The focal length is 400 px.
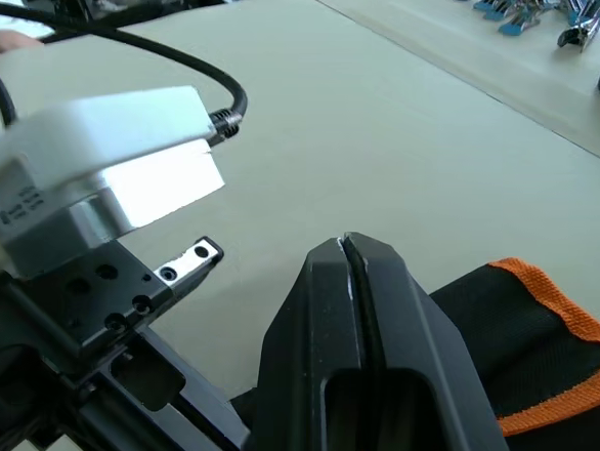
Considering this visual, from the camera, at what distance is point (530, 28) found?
0.382m

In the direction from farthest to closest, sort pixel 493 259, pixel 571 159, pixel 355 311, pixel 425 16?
pixel 425 16, pixel 571 159, pixel 493 259, pixel 355 311

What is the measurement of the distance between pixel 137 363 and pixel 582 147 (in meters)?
0.270

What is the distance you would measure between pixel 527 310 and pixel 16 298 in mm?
172

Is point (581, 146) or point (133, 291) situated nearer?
point (133, 291)

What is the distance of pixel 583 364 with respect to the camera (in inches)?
5.51

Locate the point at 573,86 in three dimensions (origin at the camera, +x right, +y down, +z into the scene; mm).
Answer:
(205, -104, 294)

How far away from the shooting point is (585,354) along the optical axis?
0.467 feet

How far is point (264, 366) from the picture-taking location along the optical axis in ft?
0.210

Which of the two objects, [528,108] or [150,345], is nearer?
[150,345]

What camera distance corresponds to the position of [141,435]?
10.7 cm

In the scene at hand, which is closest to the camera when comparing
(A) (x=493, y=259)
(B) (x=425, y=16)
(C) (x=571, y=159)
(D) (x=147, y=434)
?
(D) (x=147, y=434)

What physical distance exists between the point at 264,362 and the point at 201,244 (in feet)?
0.299

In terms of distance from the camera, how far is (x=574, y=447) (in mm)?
128

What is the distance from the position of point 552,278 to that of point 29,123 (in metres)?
0.193

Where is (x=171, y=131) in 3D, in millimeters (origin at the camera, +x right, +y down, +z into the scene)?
(-27, -20, 86)

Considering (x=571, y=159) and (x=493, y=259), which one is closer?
(x=493, y=259)

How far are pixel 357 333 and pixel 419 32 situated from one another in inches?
16.55

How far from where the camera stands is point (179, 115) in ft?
0.291

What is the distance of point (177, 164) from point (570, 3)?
409 millimetres

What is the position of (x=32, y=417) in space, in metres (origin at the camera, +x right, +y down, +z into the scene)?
(-0.070, 0.050, 0.105)

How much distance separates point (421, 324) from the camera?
0.206 ft

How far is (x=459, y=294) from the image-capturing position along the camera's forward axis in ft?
0.567
